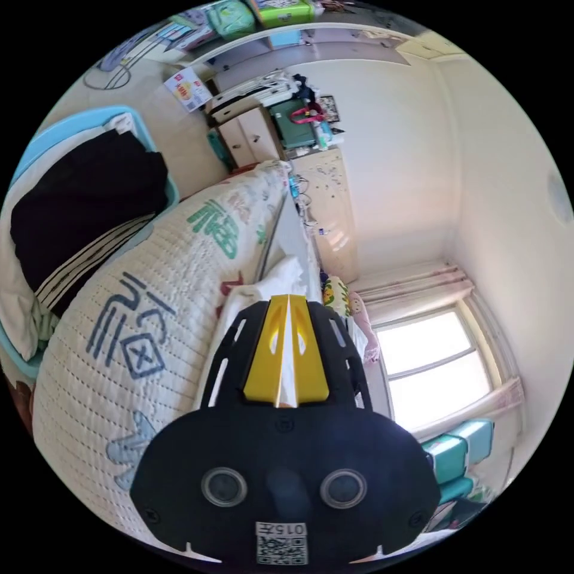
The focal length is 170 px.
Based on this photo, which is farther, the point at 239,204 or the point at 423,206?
the point at 423,206

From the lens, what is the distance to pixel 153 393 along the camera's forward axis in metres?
0.076

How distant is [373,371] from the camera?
5.101ft

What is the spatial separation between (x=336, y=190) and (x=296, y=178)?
63.8 centimetres

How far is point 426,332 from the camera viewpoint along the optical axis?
1737mm

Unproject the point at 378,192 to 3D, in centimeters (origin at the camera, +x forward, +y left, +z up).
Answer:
(154.1, -100.5, 113.0)

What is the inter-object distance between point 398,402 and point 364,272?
1.835 meters

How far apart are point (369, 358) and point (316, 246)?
1.409m

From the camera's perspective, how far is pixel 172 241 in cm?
13.6

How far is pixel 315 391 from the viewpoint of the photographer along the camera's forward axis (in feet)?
0.200

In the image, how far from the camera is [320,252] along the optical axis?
210.0 cm

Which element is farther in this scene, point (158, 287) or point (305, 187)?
point (305, 187)

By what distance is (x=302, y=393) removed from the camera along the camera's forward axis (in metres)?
0.061

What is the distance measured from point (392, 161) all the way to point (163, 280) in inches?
85.35

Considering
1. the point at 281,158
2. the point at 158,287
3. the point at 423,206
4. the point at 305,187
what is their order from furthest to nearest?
the point at 423,206 > the point at 305,187 > the point at 281,158 > the point at 158,287

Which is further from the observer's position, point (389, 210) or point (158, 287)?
point (389, 210)

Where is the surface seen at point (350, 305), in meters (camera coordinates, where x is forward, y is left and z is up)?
(1.708, -0.645, -0.144)

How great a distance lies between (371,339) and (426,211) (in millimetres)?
1807

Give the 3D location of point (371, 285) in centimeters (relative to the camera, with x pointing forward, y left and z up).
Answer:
(222.6, -117.4, 9.6)

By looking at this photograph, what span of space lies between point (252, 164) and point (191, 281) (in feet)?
4.199

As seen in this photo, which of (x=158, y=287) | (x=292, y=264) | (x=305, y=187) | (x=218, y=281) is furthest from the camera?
(x=305, y=187)

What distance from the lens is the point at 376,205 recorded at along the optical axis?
165.9 cm

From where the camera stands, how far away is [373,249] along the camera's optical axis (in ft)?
6.911
